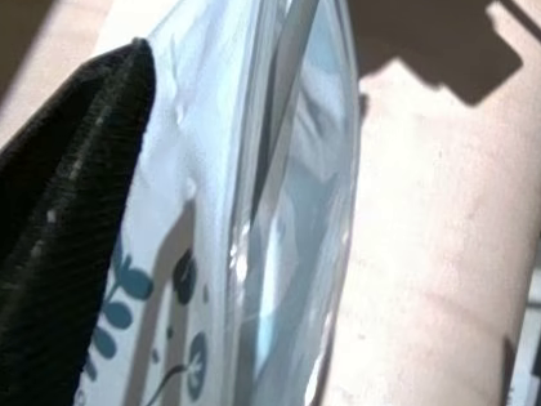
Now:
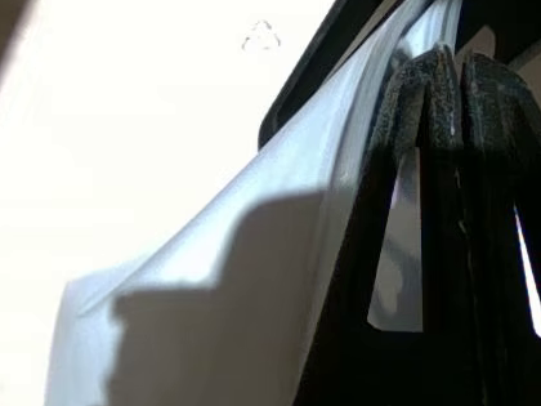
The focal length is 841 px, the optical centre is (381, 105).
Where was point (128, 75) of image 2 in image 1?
[145, 14]
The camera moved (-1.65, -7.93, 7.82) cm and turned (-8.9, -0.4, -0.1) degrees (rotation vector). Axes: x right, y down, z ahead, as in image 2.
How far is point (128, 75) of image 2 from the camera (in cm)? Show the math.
Same point in image 1: (145, 14)
Lens distortion: small
Without the rotation = (145, 14) rotated by (8.9, 0.4, 0.1) degrees = (145, -122)
Parallax in y = -122 - 75 = -197 px
Pixels from centre = -122 - 105 = -227 px
Depth = (focal length * move down - pixels from centre * move ahead) / parallax = (841 * (-7.93) - (-227) * 7.82) / (-197) = (-6669.13 - (-1775.14)) / (-197) = -4893.99 / (-197) = 24.8 cm
